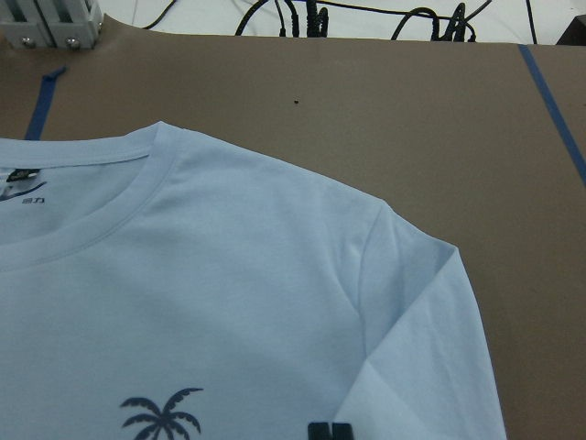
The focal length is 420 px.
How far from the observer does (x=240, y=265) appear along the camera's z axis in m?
0.257

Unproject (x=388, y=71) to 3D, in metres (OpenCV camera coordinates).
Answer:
(0.081, -0.126, 0.361)

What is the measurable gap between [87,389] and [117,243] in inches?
3.28

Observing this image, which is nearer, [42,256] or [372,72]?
[42,256]

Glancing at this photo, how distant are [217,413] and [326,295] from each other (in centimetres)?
8.7

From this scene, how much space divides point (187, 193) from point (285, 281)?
0.089 meters

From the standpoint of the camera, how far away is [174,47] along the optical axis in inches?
13.84

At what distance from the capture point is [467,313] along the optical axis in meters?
0.228

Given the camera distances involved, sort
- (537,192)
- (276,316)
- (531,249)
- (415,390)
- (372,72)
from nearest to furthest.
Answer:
(415,390) → (276,316) → (531,249) → (537,192) → (372,72)

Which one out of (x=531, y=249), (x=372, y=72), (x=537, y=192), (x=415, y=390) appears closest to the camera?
(x=415, y=390)

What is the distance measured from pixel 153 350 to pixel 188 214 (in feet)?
0.284

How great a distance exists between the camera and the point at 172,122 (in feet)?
1.021

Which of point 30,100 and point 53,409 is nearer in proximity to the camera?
point 53,409

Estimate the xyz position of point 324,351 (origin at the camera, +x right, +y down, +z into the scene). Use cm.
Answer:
(1.7, 7.4, 23.5)

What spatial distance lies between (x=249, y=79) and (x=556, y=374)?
0.955 feet

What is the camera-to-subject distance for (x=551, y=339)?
0.250 metres

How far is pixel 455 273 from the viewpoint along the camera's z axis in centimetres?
24.2

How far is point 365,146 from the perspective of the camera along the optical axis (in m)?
0.316

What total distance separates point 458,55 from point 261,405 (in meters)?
0.335

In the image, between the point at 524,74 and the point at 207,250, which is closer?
the point at 207,250

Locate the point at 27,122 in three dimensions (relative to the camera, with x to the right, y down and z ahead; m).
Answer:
(-0.189, -0.068, 0.299)

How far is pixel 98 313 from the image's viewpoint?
0.771 ft

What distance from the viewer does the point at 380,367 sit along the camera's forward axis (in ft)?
0.654
